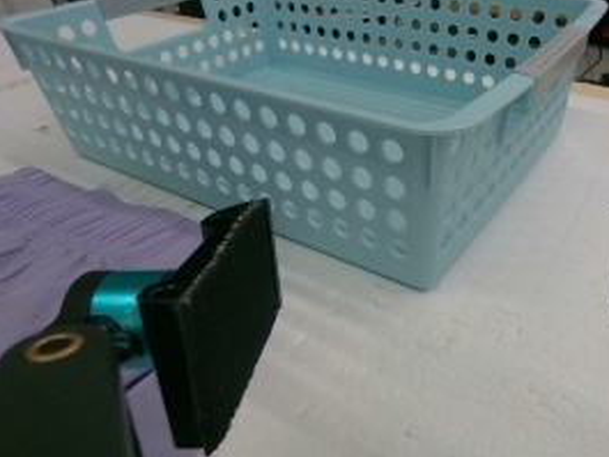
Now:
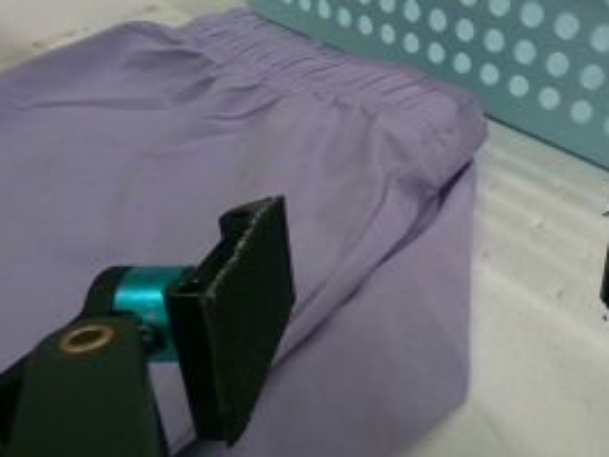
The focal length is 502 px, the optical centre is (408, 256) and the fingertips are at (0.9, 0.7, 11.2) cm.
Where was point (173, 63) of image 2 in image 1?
out of view
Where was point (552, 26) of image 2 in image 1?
[294, 160]
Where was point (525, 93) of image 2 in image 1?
[297, 214]
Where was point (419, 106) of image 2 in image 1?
[162, 253]
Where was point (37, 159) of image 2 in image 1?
out of view
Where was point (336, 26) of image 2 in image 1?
[145, 165]
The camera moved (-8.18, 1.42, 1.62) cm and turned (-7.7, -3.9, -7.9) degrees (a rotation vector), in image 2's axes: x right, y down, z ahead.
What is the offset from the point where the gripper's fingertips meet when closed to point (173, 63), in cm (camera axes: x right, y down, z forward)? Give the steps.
In image 1: out of view, so can't triangulate
Depth by eye ≈ 20.4 cm
Right of the camera ≈ -9.6 cm
Down from the camera ≈ -8.0 cm
From the fingertips = (right, down, depth) − fingertips = (-9.6, -8.0, 20.4) − (0.9, 0.7, 11.2) = (-10.5, -8.7, 9.2) cm
Between the fingers? no
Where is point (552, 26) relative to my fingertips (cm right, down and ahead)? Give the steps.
In image 1: (294, 160)
Lens distortion: small
With the camera's turn undone = (294, 160) rotated by (7.7, 3.9, 7.9) degrees = (345, 77)
Shift in x = 345 − 552 = -207 px
Pixels from centre = 345 − 408 = -63 px
Depth = (focal length × move right − pixels from centre × move ahead) ÷ shift = (502 × (-8.18) − (-63) × 1.62) ÷ (-207) = (-4106.36 − (-102.06)) ÷ (-207) = -4004.3 ÷ (-207) = 19.3 cm
Right of the camera = (x − centre x) × depth ÷ focal length = (552 − 408) × 19.3 ÷ 502 = 5.5 cm
Down from the camera = (y − centre y) × depth ÷ focal length = (26 − 256) × 19.3 ÷ 502 = -8.8 cm
From the fingertips = (right, down, depth) − fingertips = (5.5, -8.8, 19.3) − (0.9, 0.7, 11.2) = (4.6, -9.5, 8.1) cm
Between the fingers? no
